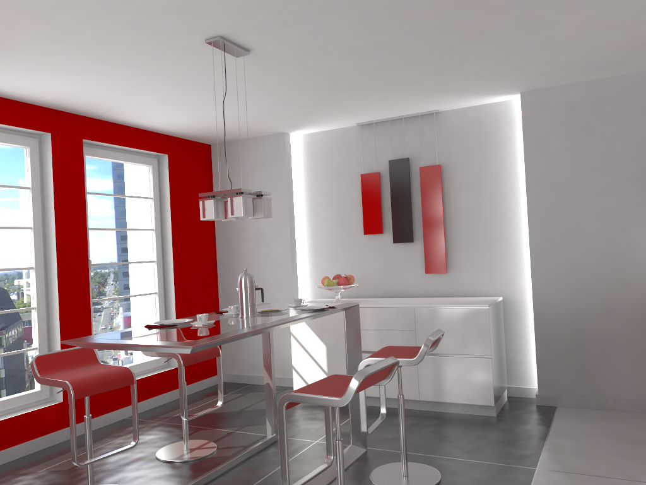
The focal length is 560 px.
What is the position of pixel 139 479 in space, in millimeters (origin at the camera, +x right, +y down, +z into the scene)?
(-1147, 1479, 3502)

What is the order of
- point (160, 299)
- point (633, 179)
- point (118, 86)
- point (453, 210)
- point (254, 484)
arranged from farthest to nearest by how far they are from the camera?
point (160, 299) > point (453, 210) > point (633, 179) > point (118, 86) > point (254, 484)

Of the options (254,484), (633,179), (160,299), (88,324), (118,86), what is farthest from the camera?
(160,299)

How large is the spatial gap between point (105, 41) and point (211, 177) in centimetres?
302

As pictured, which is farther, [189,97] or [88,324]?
[88,324]

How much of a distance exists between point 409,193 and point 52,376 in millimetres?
3393

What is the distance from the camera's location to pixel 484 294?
16.5 feet

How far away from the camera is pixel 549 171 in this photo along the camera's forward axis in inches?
180

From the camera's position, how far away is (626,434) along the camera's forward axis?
3.83 metres

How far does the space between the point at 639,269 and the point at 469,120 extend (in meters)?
1.88

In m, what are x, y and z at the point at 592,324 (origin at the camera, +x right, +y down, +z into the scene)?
(2.13, 0.65, 4.44)

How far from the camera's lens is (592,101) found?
442 centimetres

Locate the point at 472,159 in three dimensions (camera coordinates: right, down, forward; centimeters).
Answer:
(135, -75, 507)

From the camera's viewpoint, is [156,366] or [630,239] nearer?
[630,239]

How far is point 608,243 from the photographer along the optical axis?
14.4 ft

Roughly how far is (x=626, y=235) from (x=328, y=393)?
307 cm

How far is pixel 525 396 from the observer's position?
15.9ft

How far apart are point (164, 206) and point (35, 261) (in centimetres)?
149

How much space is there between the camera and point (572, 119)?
14.7ft

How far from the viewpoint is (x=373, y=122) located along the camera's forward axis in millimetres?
5430

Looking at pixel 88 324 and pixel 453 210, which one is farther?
pixel 453 210

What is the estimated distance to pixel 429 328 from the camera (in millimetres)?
4565

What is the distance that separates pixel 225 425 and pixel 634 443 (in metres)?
2.95
